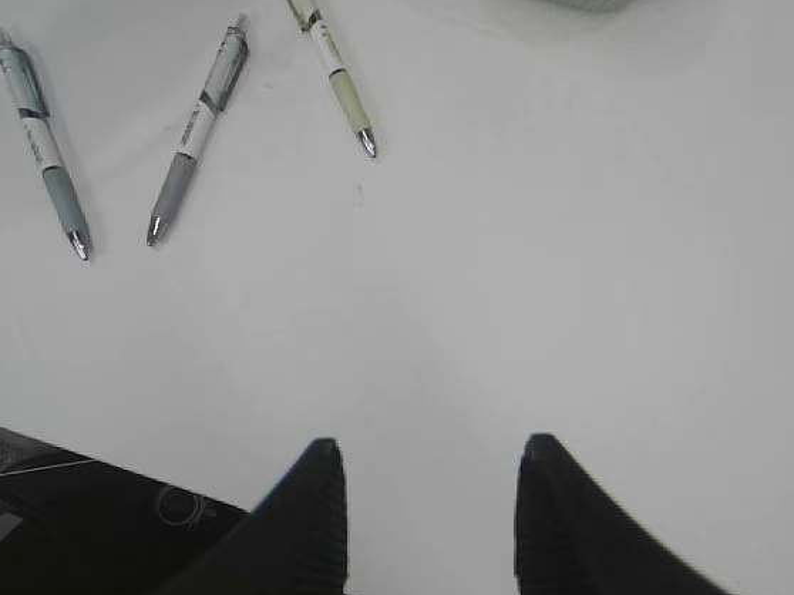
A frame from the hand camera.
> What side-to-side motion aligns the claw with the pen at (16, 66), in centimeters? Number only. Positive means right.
-22.9
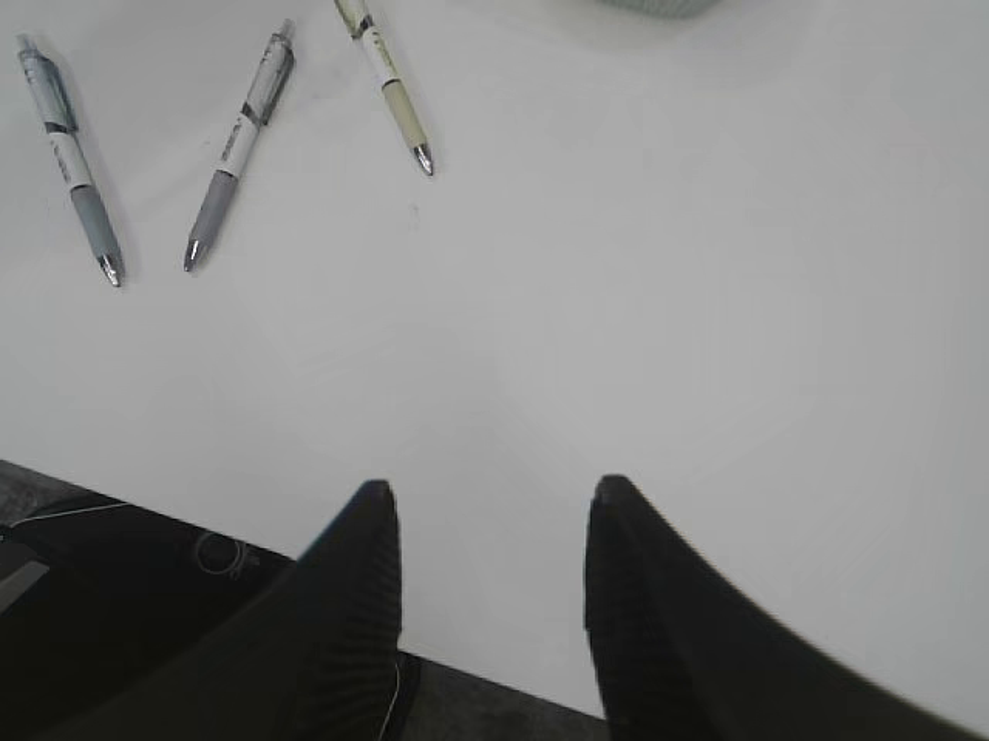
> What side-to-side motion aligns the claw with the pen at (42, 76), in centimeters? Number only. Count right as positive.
-22.9
